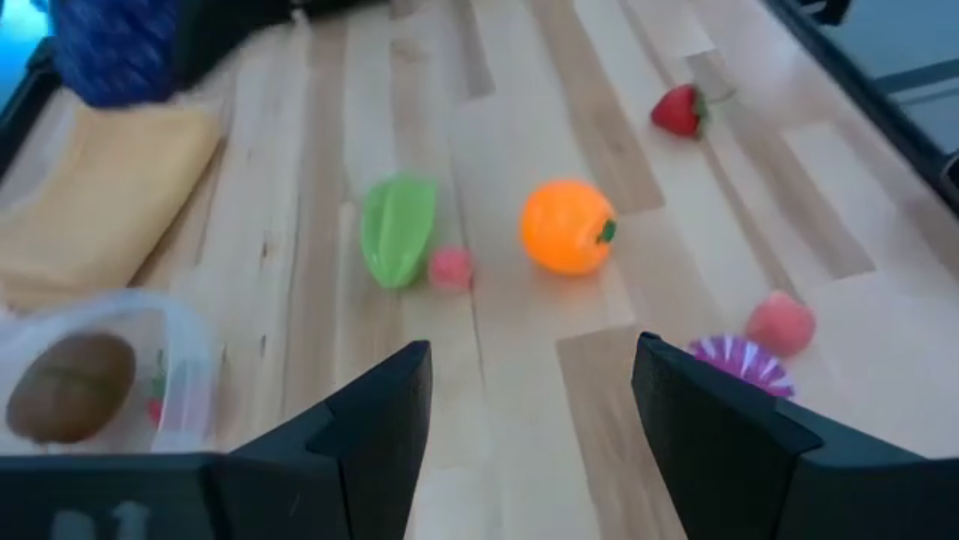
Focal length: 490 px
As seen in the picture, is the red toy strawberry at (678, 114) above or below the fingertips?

above

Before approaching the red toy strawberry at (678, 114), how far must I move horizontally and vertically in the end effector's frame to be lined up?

right: 118 millimeters / up: 46 millimeters

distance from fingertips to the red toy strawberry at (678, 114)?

275 millimeters

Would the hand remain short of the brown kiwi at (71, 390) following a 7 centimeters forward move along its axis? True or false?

true

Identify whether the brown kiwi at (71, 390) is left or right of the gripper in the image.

left

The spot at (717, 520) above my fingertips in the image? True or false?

false

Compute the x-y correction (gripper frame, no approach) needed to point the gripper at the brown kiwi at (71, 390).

left: 236 millimeters / down: 93 millimeters

